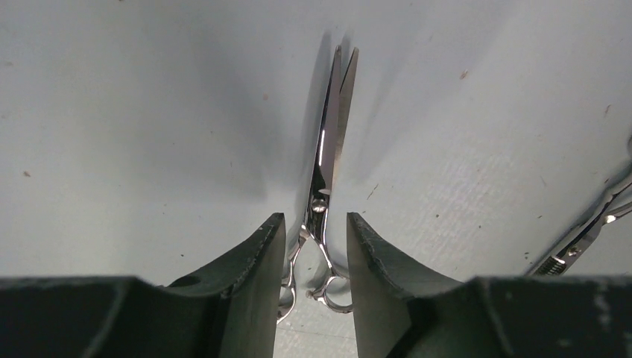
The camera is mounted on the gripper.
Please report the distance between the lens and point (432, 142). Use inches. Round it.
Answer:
6
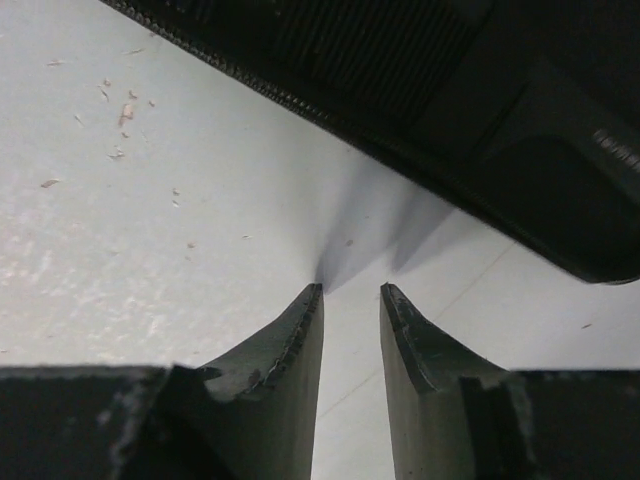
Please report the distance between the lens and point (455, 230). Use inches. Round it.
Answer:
6
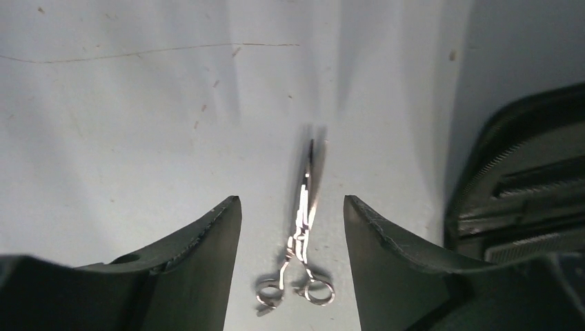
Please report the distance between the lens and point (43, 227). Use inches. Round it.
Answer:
8
